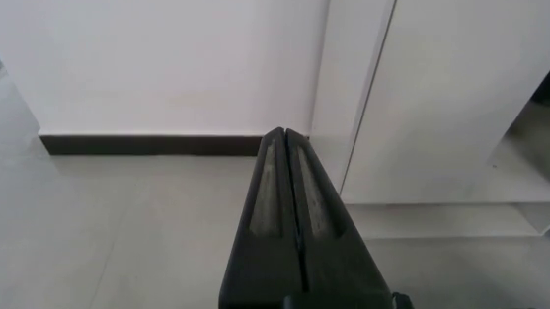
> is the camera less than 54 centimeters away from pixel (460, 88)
yes
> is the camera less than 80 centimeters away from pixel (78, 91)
yes
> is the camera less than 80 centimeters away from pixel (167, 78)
yes
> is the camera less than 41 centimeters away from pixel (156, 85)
no
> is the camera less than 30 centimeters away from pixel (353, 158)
no
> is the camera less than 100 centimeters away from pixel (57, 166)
yes
